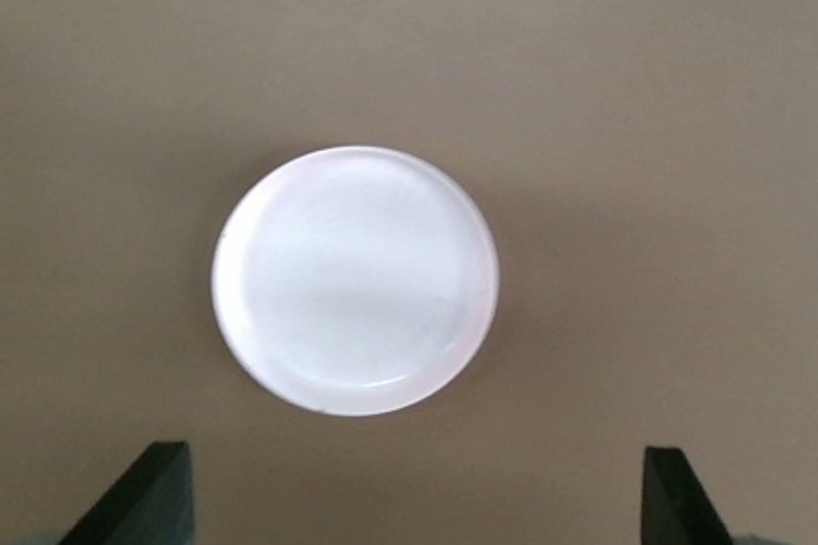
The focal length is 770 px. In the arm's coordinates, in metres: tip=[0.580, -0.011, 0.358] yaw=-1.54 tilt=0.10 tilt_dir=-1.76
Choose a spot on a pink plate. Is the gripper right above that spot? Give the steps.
Pink plate: pixel (355, 278)
Spot straight below the gripper: (402, 202)
Offset right in the picture ~ -0.033 m
Offset up in the picture ~ -0.052 m
Picture right, in the arm's axes = (cos(yaw), sin(yaw)) = (cos(-1.54), sin(-1.54)) = (0.031, -1.000)
Picture up, in the arm's axes = (-sin(yaw), cos(yaw)) = (1.000, 0.031)
Move = offset right * picture right + offset up * picture up = -0.033 * (0.031, -1.000) + (-0.052) * (1.000, 0.031) = (-0.053, 0.031) m
Goal = tip + move = (0.580, -0.011) + (-0.053, 0.031) = (0.527, 0.020) m
Distance to move = sqrt((-0.053)**2 + 0.031**2) = 0.061 m
Lined up (within 0.02 m)? 0.061 >= 0.02, so no
